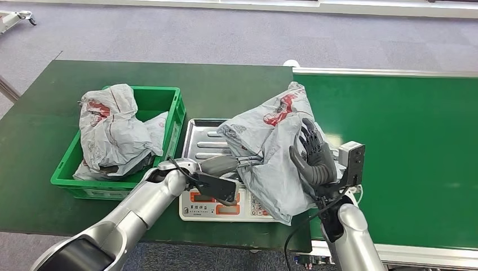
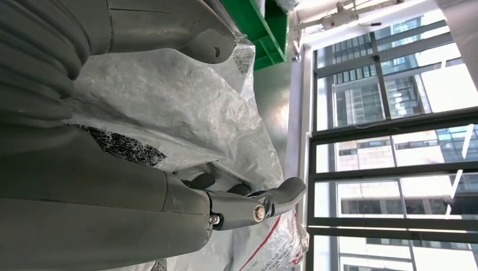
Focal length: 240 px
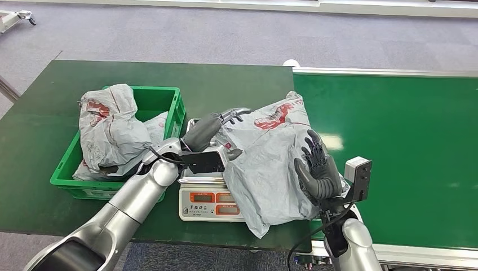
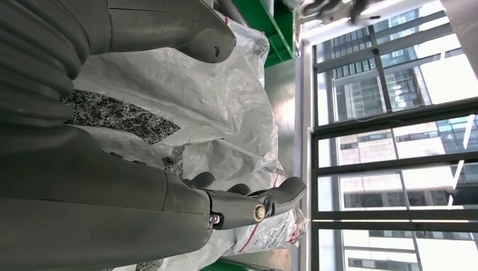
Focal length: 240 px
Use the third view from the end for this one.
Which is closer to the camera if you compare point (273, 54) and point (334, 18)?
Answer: point (273, 54)
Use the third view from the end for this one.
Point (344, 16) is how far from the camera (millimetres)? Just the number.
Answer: 2970
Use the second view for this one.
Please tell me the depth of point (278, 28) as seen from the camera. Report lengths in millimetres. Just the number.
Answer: 618
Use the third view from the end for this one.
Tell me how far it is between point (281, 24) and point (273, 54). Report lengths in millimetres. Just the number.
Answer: 116
